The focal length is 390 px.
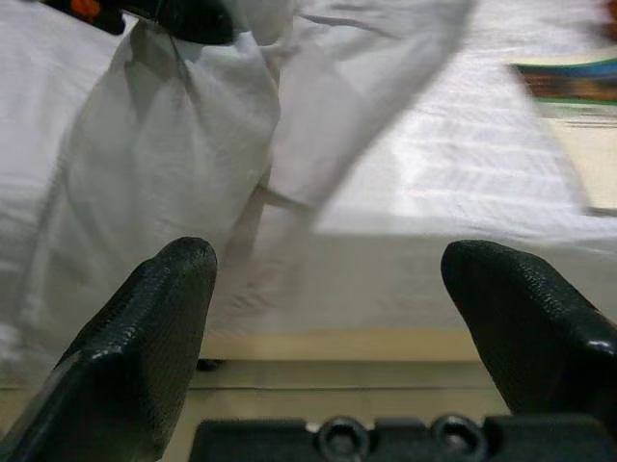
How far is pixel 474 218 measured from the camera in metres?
0.337

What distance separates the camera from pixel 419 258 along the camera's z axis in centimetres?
35.6

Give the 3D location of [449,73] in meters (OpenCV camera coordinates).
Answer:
(0.157, -0.173, 0.432)

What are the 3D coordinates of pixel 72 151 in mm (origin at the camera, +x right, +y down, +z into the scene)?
(-153, -51, 254)

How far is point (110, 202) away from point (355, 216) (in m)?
0.183

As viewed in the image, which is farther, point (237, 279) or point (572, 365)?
point (237, 279)

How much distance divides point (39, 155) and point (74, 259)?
76 millimetres

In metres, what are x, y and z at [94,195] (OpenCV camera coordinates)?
(-0.137, -0.021, 0.250)

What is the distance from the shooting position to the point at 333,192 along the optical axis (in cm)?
31.0

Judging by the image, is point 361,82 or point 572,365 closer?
point 572,365

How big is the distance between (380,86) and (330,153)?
0.097 metres

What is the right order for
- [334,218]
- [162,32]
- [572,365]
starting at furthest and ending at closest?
[334,218] > [162,32] > [572,365]

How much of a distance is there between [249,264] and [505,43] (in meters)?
0.434

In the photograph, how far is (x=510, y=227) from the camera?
341 mm

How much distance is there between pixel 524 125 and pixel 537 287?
387 millimetres

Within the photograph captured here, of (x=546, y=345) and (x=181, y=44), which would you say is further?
(x=181, y=44)

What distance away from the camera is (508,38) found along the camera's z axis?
0.505m

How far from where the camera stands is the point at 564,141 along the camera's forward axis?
383 millimetres

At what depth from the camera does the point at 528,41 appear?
1.652ft

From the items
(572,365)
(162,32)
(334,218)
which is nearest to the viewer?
(572,365)

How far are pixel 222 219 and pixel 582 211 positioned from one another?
1.019ft

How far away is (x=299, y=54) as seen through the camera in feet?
1.229

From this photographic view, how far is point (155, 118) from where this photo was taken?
0.246m
